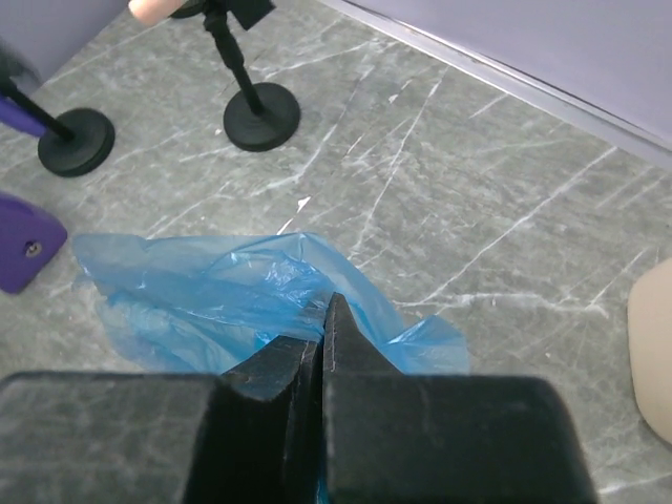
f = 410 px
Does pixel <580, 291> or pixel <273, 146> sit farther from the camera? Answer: Pixel <273, 146> is further.
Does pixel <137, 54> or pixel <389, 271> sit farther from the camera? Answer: Pixel <137, 54> is further.
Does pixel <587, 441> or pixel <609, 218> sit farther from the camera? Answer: Pixel <609, 218> is further.
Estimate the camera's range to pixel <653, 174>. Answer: Looks like 49 cm.
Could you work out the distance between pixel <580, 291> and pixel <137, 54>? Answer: It comes to 74 cm.
